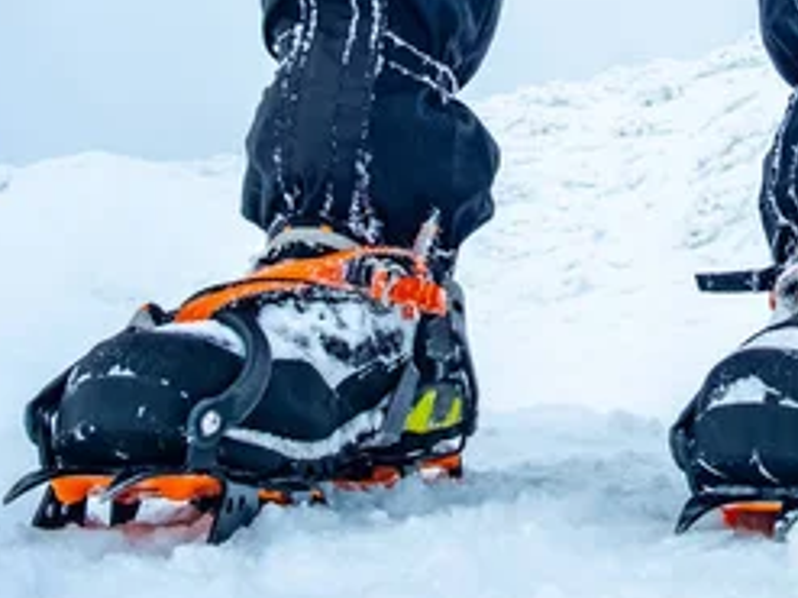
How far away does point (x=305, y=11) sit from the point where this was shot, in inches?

29.9 inches

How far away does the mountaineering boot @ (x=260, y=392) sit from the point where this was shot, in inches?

23.3 inches

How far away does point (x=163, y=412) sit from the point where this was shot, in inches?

22.5 inches

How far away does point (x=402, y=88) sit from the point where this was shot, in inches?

29.9 inches

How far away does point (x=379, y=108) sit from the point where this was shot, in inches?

29.3 inches

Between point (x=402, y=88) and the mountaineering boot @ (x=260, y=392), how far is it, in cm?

22.0 centimeters

